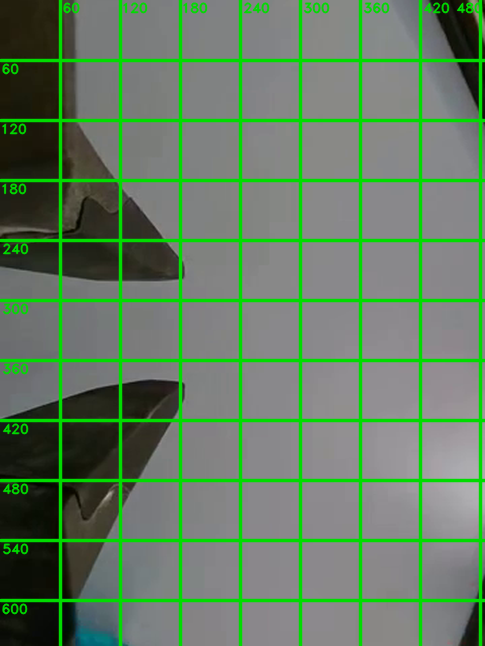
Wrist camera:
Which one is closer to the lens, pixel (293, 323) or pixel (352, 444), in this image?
Pixel (293, 323).
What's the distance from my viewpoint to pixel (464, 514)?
489 mm.
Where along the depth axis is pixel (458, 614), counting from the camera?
561 mm.
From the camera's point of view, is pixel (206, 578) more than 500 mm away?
No.
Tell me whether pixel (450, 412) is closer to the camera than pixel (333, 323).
No.
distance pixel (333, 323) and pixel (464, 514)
369 mm.
